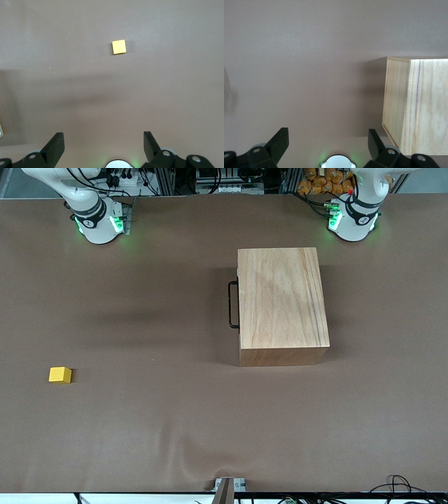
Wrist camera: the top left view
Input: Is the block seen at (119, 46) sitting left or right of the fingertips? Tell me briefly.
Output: To reach the block seen at (119, 46), the hand has to go right.
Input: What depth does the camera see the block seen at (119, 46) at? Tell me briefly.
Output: Measured from the camera, the block seen at (119, 46) is 547mm away.
